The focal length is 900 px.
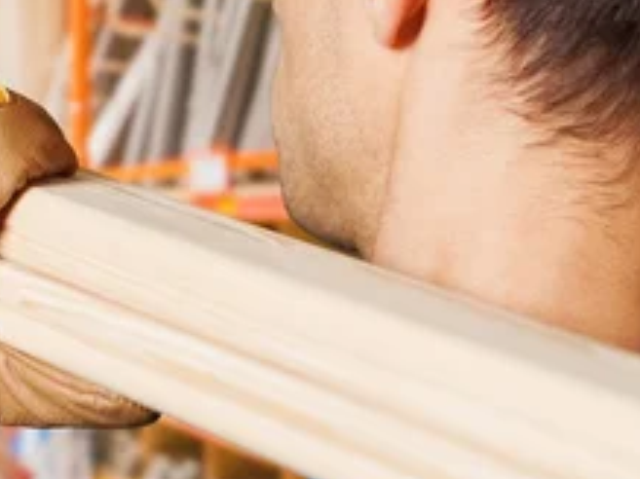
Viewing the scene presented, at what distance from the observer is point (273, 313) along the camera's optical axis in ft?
1.75

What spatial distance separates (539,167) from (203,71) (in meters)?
2.53

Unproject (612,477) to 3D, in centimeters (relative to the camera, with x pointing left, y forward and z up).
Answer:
(-13, 49, -11)

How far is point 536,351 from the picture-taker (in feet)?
1.69

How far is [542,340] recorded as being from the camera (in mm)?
537

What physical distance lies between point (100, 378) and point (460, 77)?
0.36 m

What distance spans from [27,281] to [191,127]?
8.46ft

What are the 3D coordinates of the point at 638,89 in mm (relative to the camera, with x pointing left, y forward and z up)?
(-228, 733, 115)

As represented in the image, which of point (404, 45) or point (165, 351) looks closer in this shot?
point (165, 351)

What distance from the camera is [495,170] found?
721mm

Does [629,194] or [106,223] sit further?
[629,194]

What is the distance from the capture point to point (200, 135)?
10.0 ft

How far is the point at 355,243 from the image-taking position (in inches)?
33.2

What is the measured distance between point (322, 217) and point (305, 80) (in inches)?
5.0

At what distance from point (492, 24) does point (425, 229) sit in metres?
0.16

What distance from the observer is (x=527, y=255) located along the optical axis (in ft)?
2.34

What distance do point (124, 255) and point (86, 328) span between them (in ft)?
0.19

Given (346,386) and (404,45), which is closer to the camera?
(346,386)

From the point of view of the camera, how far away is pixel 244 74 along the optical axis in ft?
9.85

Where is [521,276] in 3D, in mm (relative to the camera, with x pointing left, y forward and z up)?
(-139, 713, -23)

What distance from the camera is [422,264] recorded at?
2.44ft
